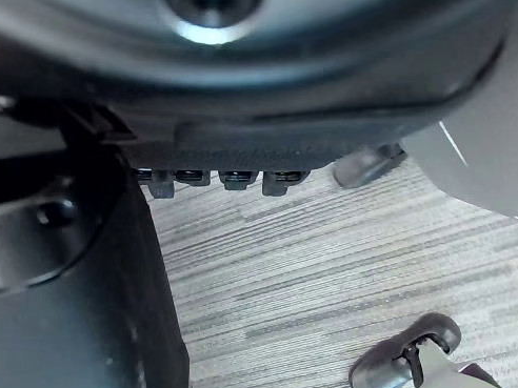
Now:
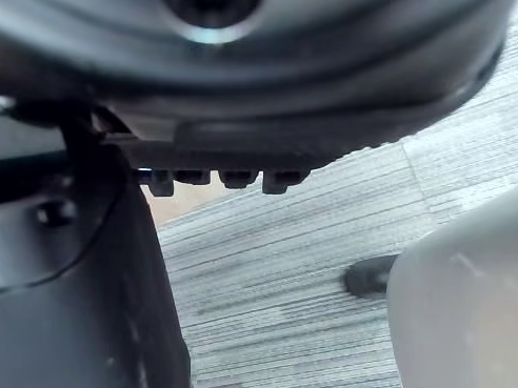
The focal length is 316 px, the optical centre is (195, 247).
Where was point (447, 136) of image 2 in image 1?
hidden
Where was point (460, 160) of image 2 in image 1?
hidden
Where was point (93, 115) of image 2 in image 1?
on the gripper
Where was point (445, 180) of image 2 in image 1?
hidden
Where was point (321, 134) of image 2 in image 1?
on the gripper
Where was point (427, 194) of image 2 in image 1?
hidden
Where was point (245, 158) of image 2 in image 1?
on the gripper
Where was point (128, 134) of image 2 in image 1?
on the gripper
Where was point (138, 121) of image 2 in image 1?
on the gripper
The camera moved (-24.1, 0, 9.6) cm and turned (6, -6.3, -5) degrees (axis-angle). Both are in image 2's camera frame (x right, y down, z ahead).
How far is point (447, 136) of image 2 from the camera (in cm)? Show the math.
In image 1: hidden, so can't triangulate
Depth ≈ 49.9 cm
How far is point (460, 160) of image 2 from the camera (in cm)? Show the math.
In image 1: hidden, so can't triangulate
Depth ≈ 48.7 cm
